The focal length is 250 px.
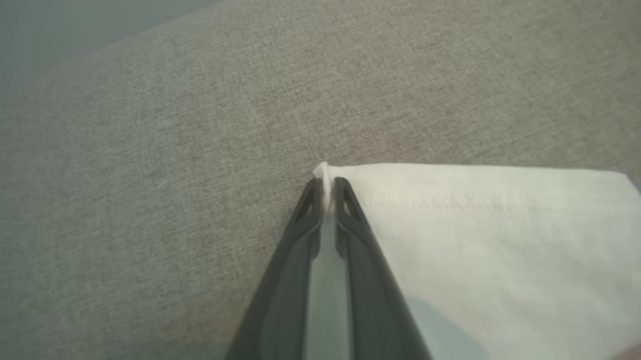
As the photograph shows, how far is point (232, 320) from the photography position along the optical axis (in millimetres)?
91

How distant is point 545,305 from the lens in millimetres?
84

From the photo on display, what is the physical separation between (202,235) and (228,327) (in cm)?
3.7

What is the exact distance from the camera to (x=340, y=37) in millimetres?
127

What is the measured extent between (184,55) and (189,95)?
30 mm

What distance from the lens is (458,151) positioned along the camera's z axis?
0.103 m

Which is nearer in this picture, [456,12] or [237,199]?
[237,199]

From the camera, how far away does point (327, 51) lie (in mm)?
125

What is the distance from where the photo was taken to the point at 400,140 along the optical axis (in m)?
0.106

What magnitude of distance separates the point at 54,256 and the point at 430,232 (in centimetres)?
16.4

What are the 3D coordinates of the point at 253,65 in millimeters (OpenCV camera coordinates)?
(-34, -55, 126)

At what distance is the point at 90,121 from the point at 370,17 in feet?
0.526

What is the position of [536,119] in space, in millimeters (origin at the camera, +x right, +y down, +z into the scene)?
(96, -23, 105)

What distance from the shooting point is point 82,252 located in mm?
103

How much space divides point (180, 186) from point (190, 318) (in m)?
0.054

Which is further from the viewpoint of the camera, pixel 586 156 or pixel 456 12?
pixel 456 12

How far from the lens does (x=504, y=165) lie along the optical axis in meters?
0.100

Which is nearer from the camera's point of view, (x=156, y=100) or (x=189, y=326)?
(x=189, y=326)

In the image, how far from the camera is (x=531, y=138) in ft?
0.336

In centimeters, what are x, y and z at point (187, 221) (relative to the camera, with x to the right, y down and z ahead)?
(-5.7, 2.1, 10.3)

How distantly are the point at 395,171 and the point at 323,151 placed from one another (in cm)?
3.2
